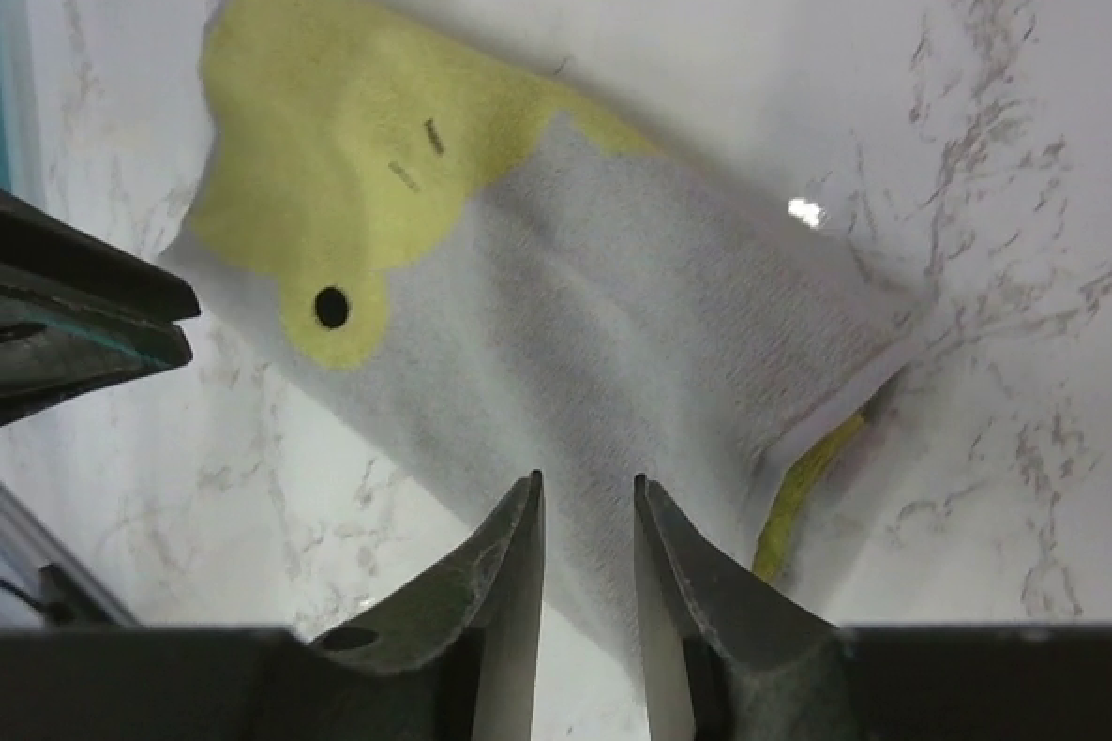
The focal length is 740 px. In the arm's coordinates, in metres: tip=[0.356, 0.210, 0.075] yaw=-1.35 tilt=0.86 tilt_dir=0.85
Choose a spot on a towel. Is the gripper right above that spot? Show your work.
Towel: at (456, 250)
Spot straight below the gripper: (699, 441)
Offset right in the picture ~ -0.080 m
Offset up in the picture ~ 0.049 m
Picture right, in the arm's axes = (cos(yaw), sin(yaw)) = (cos(-1.35), sin(-1.35)) = (0.219, -0.976)
Picture up, in the arm's axes = (-sin(yaw), cos(yaw)) = (0.976, 0.219)
Move = offset right * picture right + offset up * picture up = -0.080 * (0.219, -0.976) + 0.049 * (0.976, 0.219) = (0.030, 0.089) m
Goal = tip + move = (0.356, 0.210) + (0.030, 0.089) = (0.386, 0.299) m
Distance to move = sqrt(0.030**2 + 0.089**2) = 0.094 m
Lined up (within 0.02 m)? 0.094 >= 0.02, so no
